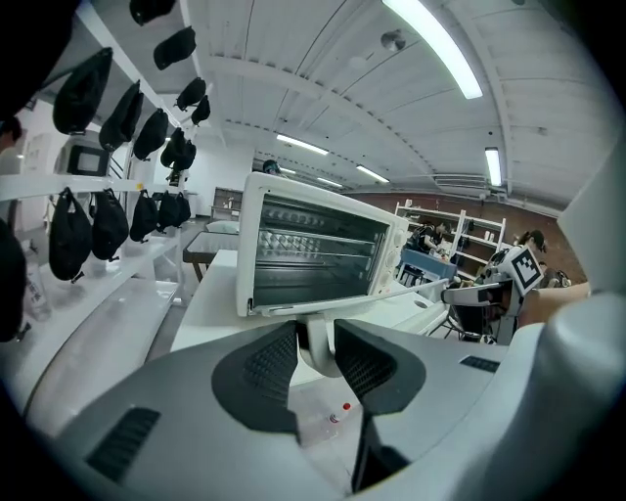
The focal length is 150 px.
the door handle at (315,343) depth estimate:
0.100 m
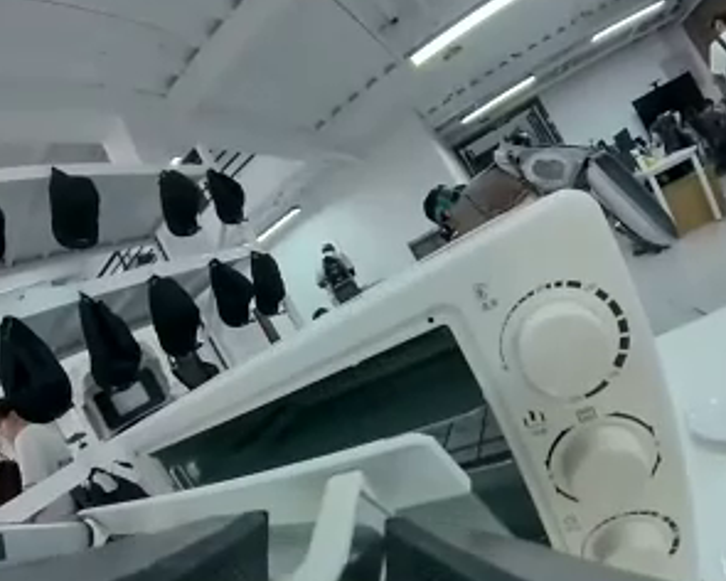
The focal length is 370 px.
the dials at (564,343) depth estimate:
0.137 m
